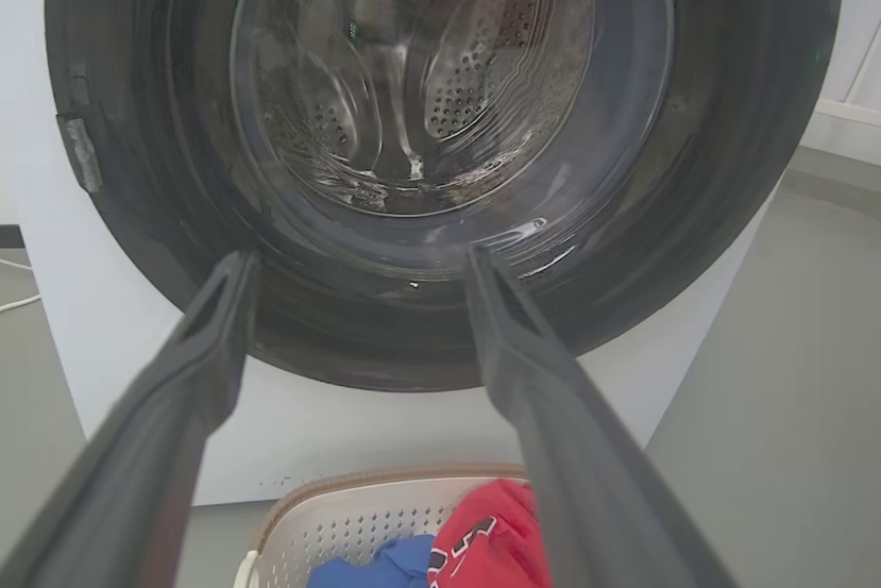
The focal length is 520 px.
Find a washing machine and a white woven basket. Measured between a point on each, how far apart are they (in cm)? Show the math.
Washing machine: at (352, 67), depth ≈ 38.4 cm
White woven basket: at (367, 508), depth ≈ 47.7 cm
Gap across the image ≈ 37.6 cm
Depth gap = 47.7 − 38.4 = 9.3 cm
Total distance = √(gap across the image² + depth gap²) = √(37.6² + 9.3²) = 38.7 cm
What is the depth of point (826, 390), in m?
0.795
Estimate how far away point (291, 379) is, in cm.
47.4
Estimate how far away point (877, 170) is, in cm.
151.0
